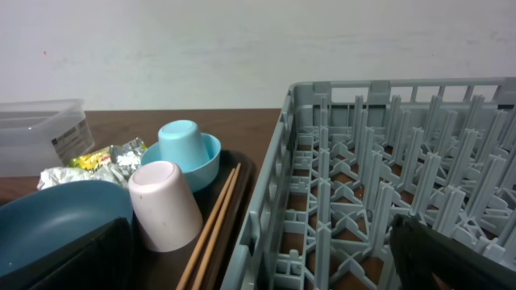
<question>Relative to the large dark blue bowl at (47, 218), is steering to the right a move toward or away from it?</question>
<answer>away from</answer>
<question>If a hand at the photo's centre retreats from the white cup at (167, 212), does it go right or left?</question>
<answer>right</answer>
